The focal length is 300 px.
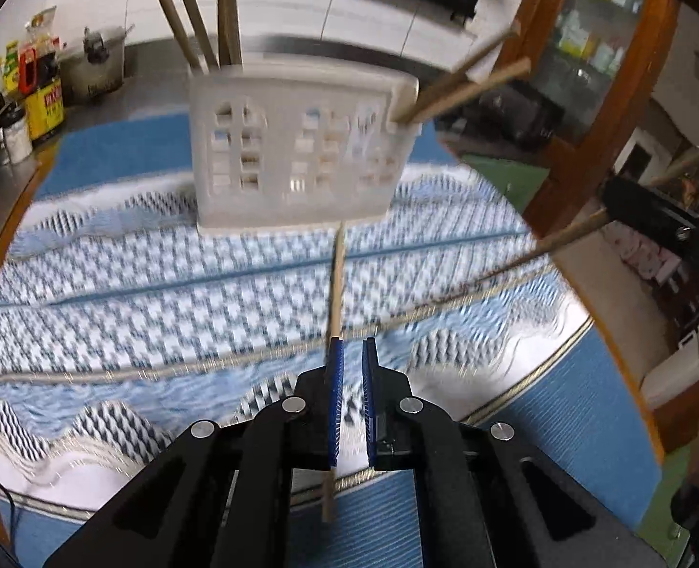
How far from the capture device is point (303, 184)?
0.761 feet

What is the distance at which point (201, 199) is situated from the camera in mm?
214

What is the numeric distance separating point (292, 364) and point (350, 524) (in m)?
0.115

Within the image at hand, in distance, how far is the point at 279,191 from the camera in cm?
22.9

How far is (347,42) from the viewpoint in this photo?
0.765 m

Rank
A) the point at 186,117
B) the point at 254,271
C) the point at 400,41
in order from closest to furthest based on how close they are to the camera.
the point at 254,271
the point at 186,117
the point at 400,41

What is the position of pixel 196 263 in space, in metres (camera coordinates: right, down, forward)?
(-0.124, -0.016, 0.217)

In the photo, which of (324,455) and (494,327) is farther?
(494,327)

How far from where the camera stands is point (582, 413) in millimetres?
215

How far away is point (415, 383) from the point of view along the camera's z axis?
0.675ft

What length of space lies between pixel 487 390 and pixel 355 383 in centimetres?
11.2

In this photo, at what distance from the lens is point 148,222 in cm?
23.1

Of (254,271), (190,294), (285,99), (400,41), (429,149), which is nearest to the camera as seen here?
(285,99)

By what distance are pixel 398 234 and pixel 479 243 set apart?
0.356ft

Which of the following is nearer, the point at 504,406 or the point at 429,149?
the point at 504,406

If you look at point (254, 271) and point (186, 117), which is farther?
point (186, 117)

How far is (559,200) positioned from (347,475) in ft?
4.216

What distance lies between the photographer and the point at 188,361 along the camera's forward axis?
0.567ft

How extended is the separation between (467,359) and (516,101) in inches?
39.87

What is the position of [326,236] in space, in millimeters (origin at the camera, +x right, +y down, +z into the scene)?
(-21, -44, 270)

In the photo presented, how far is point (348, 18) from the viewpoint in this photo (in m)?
0.697

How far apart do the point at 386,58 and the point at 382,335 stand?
3.498ft

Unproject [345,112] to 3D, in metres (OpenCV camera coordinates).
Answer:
(-0.003, -0.123, 0.188)
